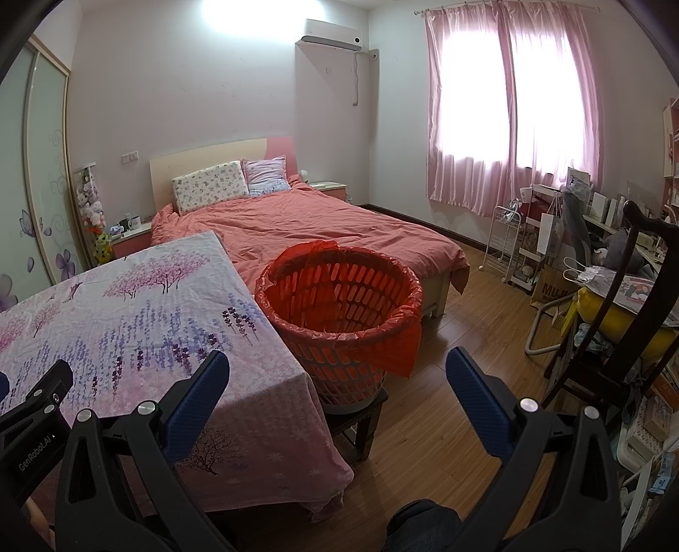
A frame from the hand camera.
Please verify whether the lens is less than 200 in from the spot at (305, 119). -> Yes.
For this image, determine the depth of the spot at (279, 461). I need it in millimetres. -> 265 mm.
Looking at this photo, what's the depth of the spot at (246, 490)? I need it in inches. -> 10.1 in.
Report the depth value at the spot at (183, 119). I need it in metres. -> 1.804 m.
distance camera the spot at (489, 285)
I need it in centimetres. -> 178.4 cm.
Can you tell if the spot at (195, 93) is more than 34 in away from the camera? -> Yes.
